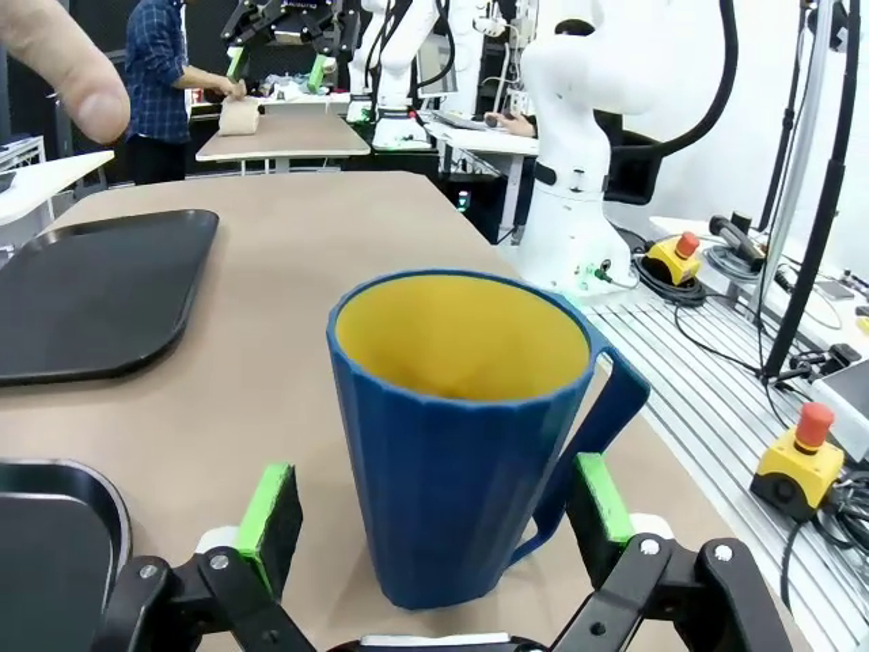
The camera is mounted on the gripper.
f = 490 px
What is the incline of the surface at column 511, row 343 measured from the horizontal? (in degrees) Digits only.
84
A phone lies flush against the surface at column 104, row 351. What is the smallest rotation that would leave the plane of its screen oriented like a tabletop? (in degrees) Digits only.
1
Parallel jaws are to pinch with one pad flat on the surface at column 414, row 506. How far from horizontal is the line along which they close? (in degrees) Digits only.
6
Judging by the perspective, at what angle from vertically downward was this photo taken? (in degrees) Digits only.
60
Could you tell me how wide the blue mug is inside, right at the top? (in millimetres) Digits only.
69
